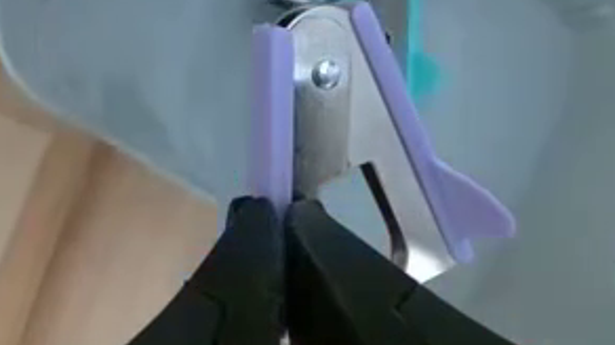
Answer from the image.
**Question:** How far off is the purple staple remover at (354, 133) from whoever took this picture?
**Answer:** 0.13 meters

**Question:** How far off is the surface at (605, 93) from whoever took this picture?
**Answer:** 0.26 meters

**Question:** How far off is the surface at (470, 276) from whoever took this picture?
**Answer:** 0.26 meters

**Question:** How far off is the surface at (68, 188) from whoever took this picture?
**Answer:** 0.20 meters

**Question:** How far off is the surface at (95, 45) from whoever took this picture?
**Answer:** 0.20 meters

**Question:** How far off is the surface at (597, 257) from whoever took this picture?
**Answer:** 0.23 meters

